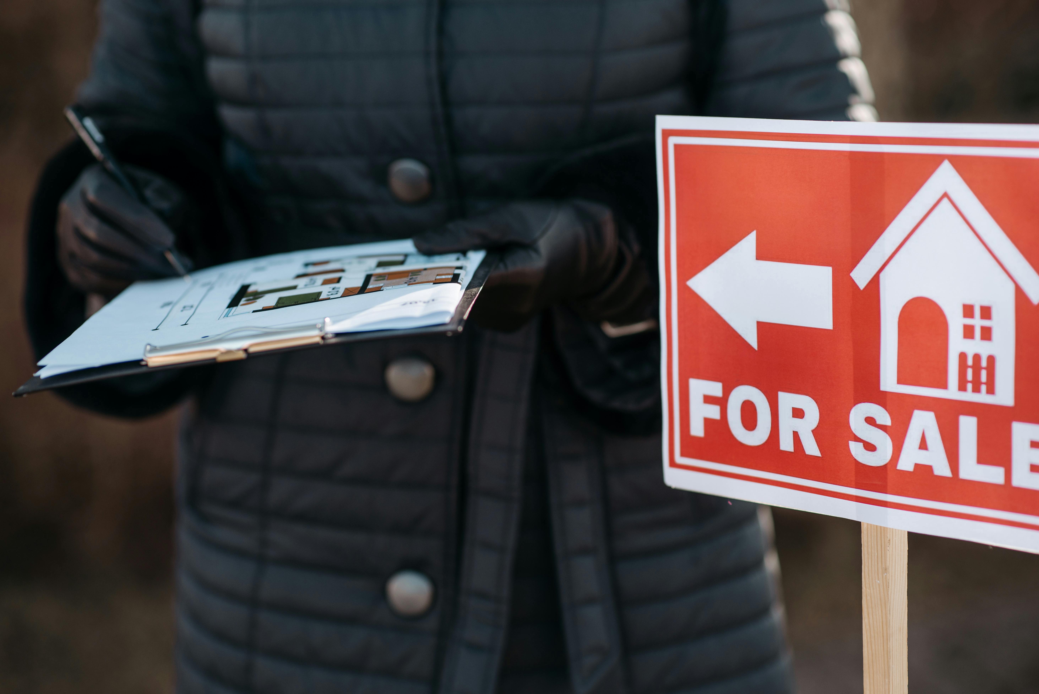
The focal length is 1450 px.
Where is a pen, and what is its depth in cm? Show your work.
Location: (112, 166)
Edge pixels: (69, 106), (187, 274)
Apparent span = √((187 − 69)² + (274 − 106)²) = 205 px
Physical span ≈ 14.4 cm
Depth = focal length × physical span ÷ apparent span = 1450 × 14.4 ÷ 205 = 101.9 cm
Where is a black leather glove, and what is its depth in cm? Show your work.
Location: (551, 262)
Edge pixels: (414, 239), (648, 281)
Apparent span = √((648 − 414)² + (281 − 239)²) = 238 px
Physical span ≈ 15.5 cm
Depth = focal length × physical span ÷ apparent span = 1450 × 15.5 ÷ 238 = 94.4 cm
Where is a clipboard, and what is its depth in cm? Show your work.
Location: (259, 344)
Edge pixels: (14, 394), (475, 298)
Apparent span = √((475 − 14)² + (394 − 298)²) = 471 px
Physical span ≈ 25.8 cm
Depth = focal length × physical span ÷ apparent span = 1450 × 25.8 ÷ 471 = 79.4 cm
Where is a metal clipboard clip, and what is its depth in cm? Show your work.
Location: (236, 345)
Edge pixels: (144, 357), (327, 330)
Apparent span = √((327 − 144)² + (357 − 330)²) = 185 px
Physical span ≈ 10.1 cm
Depth = focal length × physical span ÷ apparent span = 1450 × 10.1 ÷ 185 = 79.2 cm
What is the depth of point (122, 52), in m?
1.15
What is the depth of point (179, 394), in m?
1.15
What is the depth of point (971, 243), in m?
0.74
